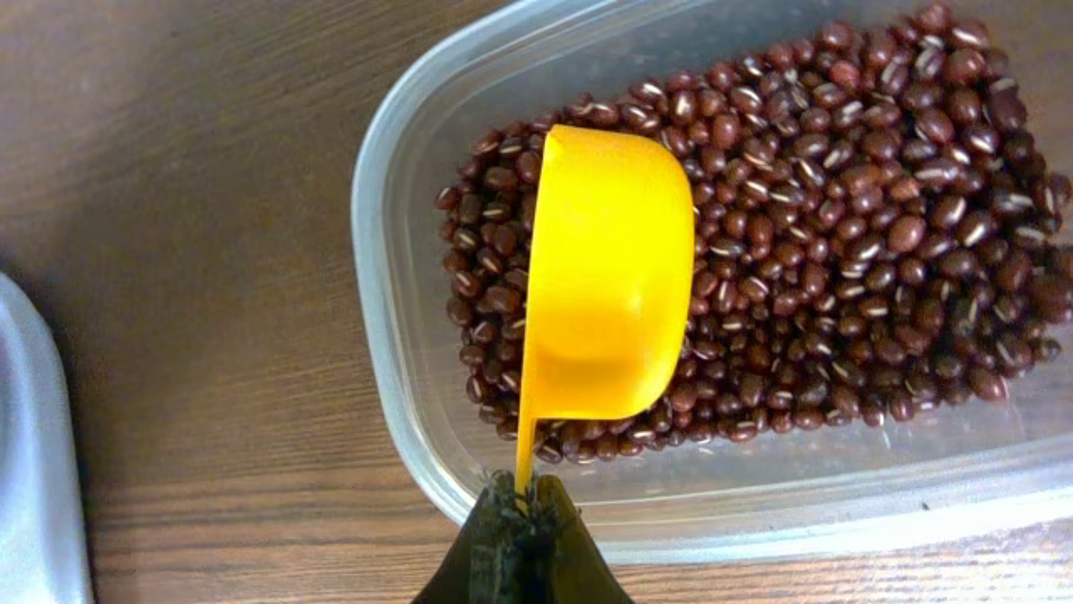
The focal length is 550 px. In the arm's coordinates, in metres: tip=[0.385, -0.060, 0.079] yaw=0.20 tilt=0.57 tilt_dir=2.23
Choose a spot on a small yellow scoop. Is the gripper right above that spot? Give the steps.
Small yellow scoop: pixel (612, 225)
Spot straight below the gripper: (583, 448)
Gap right in the picture ≈ 0.012 m
Gap up in the picture ≈ 0.051 m
Picture right, in the arm's axes = (cos(yaw), sin(yaw)) = (cos(0.20), sin(0.20)) = (0.980, 0.199)
Picture up, in the arm's axes = (-sin(yaw), cos(yaw)) = (-0.199, 0.980)
Move = gap right × picture right + gap up × picture up = 0.012 × (0.980, 0.199) + 0.051 × (-0.199, 0.980) = (0.002, 0.052) m
Goal = tip + move = (0.385, -0.060) + (0.002, 0.052) = (0.387, -0.008) m
Length of the move = √(0.002² + 0.052²) = 0.052 m
Lined up (within 0.02 m)? 0.052 ≥ 0.02, so no
